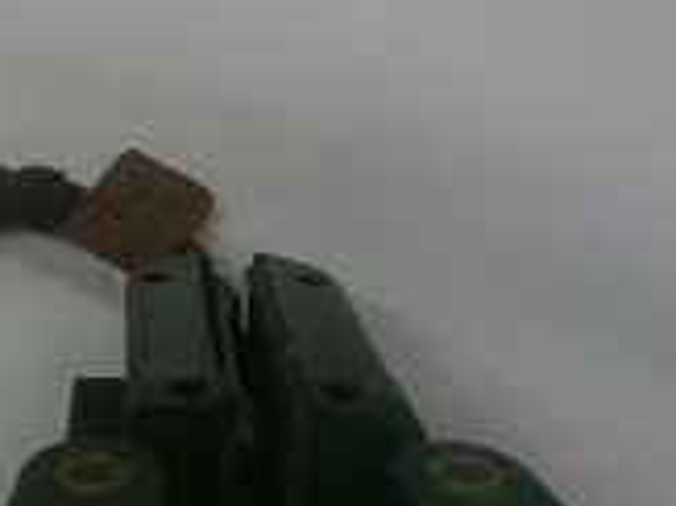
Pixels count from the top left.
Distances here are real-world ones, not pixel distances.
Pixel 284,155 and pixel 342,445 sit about 6.1 cm from each other.
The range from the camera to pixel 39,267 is 11.4 cm.
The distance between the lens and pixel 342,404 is 7.5 cm.
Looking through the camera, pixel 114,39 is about 12.9 cm away.
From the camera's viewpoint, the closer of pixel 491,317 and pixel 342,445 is pixel 342,445.
